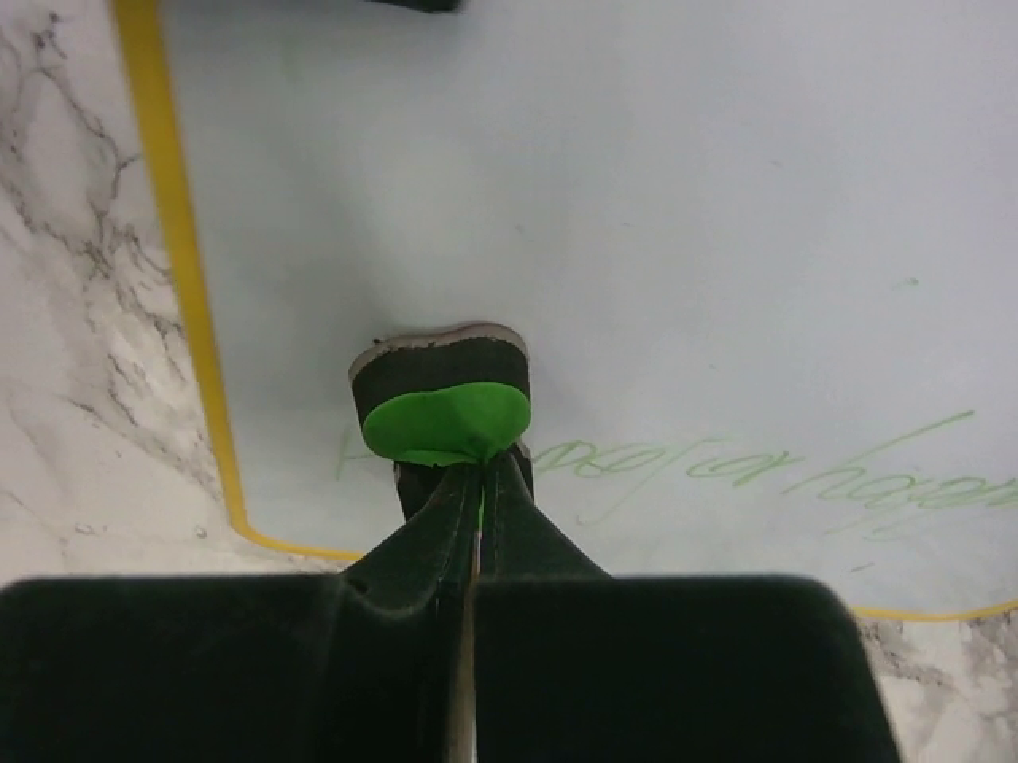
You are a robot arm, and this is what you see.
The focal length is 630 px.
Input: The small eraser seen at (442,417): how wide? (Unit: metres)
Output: About 0.037 metres.
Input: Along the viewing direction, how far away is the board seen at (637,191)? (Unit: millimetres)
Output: About 102 millimetres.
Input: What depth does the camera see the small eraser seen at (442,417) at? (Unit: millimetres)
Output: About 131 millimetres.
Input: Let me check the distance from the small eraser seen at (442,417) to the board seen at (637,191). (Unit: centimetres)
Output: About 5.9 centimetres.
